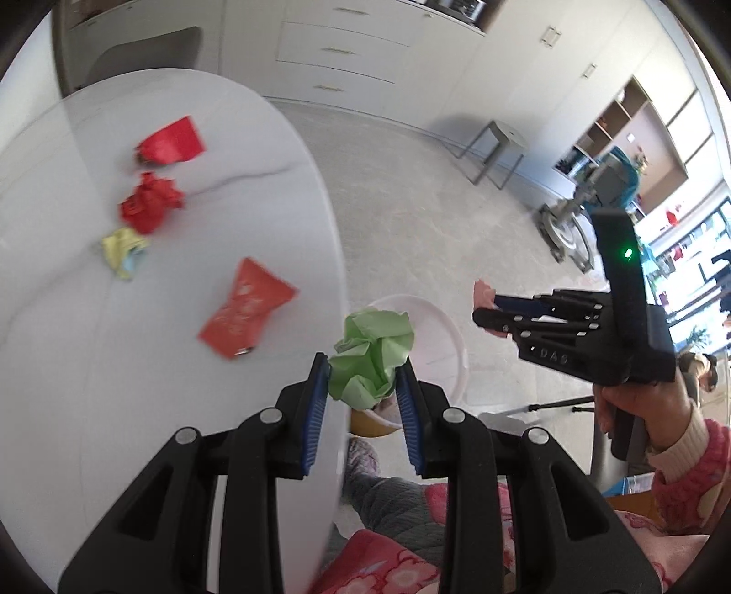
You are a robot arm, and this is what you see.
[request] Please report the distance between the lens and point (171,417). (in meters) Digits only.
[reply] 0.175
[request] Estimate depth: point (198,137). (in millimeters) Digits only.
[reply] 267
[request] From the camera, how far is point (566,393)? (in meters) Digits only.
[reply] 1.254
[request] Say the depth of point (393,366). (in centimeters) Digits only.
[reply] 10.7
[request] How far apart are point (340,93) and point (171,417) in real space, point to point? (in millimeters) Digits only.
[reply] 2025
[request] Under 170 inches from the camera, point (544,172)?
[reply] Yes.
